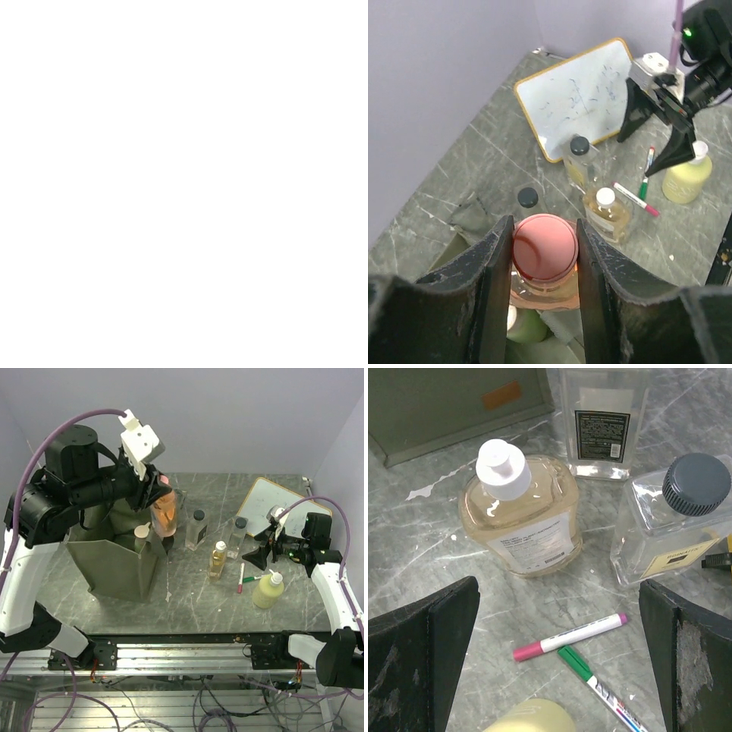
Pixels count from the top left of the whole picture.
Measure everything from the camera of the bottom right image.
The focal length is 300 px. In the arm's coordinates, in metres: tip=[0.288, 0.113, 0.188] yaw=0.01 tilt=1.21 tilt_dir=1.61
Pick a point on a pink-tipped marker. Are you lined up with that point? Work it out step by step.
Pink-tipped marker: pixel (568, 637)
Spot straight below the gripper: (579, 618)
Gap right in the picture ≈ -0.010 m
Gap up in the picture ≈ -0.021 m
Picture right, in the arm's axes = (cos(yaw), sin(yaw)) = (cos(0.01), sin(0.01)) = (1.000, 0.010)
Picture up, in the arm's axes = (-sin(yaw), cos(yaw)) = (-0.010, 1.000)
Move = gap right · picture right + gap up · picture up = -0.010 · (1.000, 0.010) + (-0.021) · (-0.010, 1.000) = (-0.010, -0.021) m
New position = tip + move = (0.288, 0.113) + (-0.010, -0.021) = (0.278, 0.092) m
Length of the move = √((-0.010)² + (-0.021)²) = 0.023 m
Lined up (within 0.02 m)? 0.023 ≥ 0.02, so no
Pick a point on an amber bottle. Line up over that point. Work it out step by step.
Amber bottle: pixel (523, 519)
Spot straight below the gripper: (579, 618)
Gap right in the picture ≈ -0.031 m
Gap up in the picture ≈ 0.051 m
Picture right, in the arm's axes = (cos(yaw), sin(yaw)) = (cos(0.01), sin(0.01)) = (1.000, 0.010)
Picture up, in the arm's axes = (-sin(yaw), cos(yaw)) = (-0.010, 1.000)
Move = gap right · picture right + gap up · picture up = -0.031 · (1.000, 0.010) + 0.051 · (-0.010, 1.000) = (-0.032, 0.051) m
New position = tip + move = (0.288, 0.113) + (-0.032, 0.051) = (0.256, 0.164) m
Length of the move = √((-0.032)² + 0.051²) = 0.060 m
Lined up before the move (within 0.02 m)? 0.060 ≥ 0.02, so no
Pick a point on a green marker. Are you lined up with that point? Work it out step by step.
Green marker: pixel (583, 667)
Spot straight below the gripper: (579, 618)
Gap right in the picture ≈ 0.005 m
Gap up in the picture ≈ -0.050 m
Picture right, in the arm's axes = (cos(yaw), sin(yaw)) = (cos(0.01), sin(0.01)) = (1.000, 0.010)
Picture up, in the arm's axes = (-sin(yaw), cos(yaw)) = (-0.010, 1.000)
Move = gap right · picture right + gap up · picture up = 0.005 · (1.000, 0.010) + (-0.050) · (-0.010, 1.000) = (0.005, -0.050) m
New position = tip + move = (0.288, 0.113) + (0.005, -0.050) = (0.293, 0.063) m
Length of the move = √(0.005² + (-0.050)²) = 0.050 m
Lined up (within 0.02 m)? 0.050 ≥ 0.02, so no
